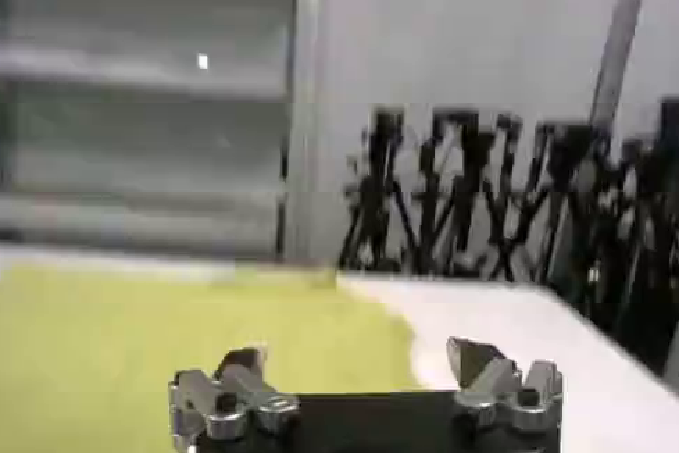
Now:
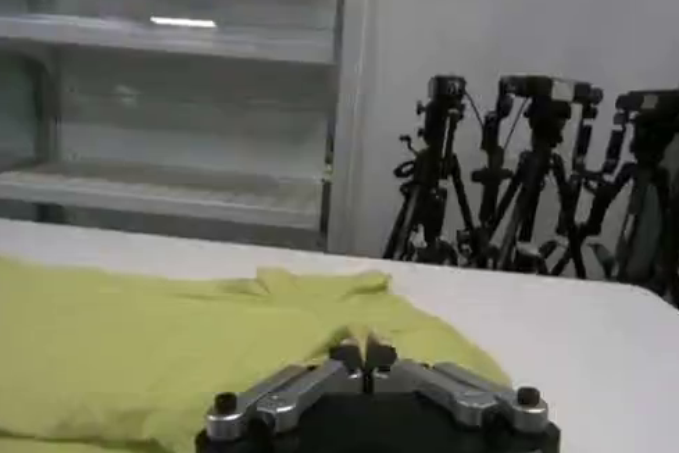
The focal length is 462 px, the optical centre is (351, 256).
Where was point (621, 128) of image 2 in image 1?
[540, 151]
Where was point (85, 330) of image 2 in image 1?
[87, 334]
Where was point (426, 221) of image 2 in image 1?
[373, 234]
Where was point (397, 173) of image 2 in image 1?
[346, 192]
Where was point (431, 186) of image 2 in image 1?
[375, 205]
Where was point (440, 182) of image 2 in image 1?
[384, 201]
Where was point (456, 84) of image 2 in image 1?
[394, 118]
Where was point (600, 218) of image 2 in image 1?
[526, 229]
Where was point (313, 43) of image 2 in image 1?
[266, 78]
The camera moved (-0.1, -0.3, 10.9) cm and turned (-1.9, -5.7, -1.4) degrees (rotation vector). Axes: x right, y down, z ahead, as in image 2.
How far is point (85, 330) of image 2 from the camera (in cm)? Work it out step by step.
Same point in image 1: (87, 334)
Lens distortion: small
With the camera's turn undone = (87, 334) rotated by (1.9, 5.7, 1.4) degrees = (144, 309)
Disparity in x = 144 - 85 = 59 px
Pixels from centre = 144 - 351 = -207 px
Depth = (focal length * move right - pixels from centre * move ahead) / disparity = (462 * (-0.1) - (-207) * 10.9) / 59 = (-46.2 - (-2256.3)) / 59 = 2210.1 / 59 = 37.5 cm
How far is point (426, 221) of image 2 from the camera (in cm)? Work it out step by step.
Same point in image 1: (373, 234)
Lens distortion: small
With the camera's turn undone = (373, 234) rotated by (1.9, 5.7, 1.4) degrees = (420, 219)
Disparity in x = 420 - 426 = -6 px, too small to triangulate
Depth: about 107.6 cm
